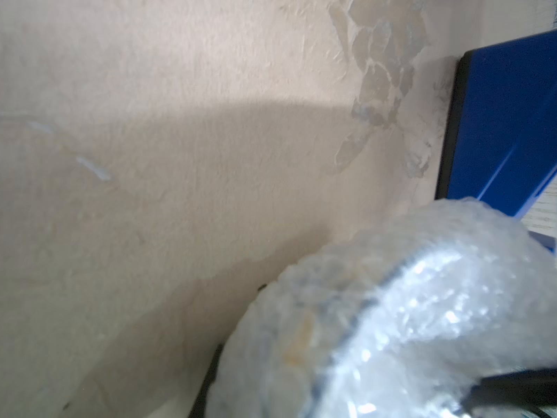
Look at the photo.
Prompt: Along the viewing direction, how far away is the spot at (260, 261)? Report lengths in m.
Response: Approximately 0.099 m.

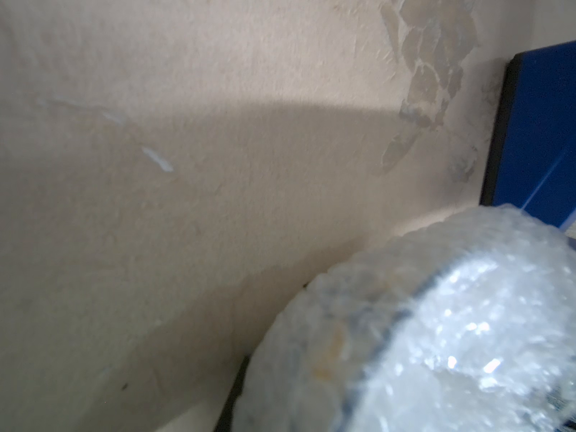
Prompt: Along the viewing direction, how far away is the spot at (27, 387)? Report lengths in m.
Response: Approximately 0.060 m.

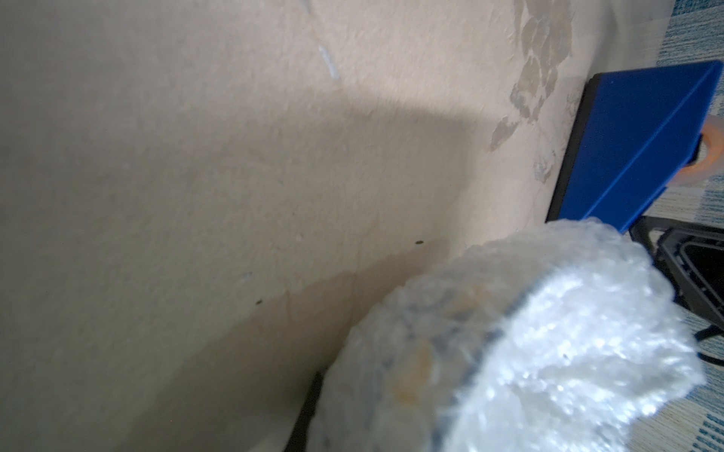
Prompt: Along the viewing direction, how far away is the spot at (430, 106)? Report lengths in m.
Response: Approximately 0.095 m.

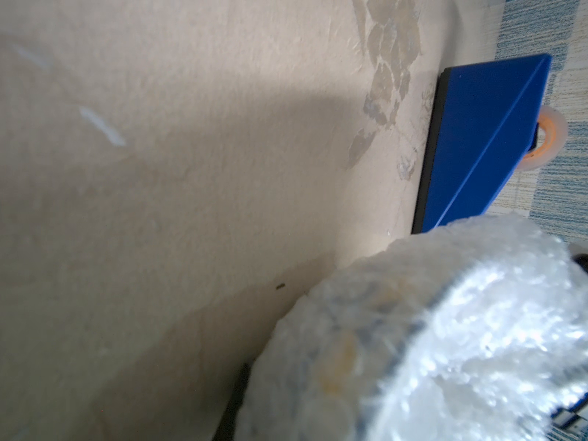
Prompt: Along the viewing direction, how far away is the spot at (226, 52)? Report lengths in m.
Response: Approximately 0.062 m.

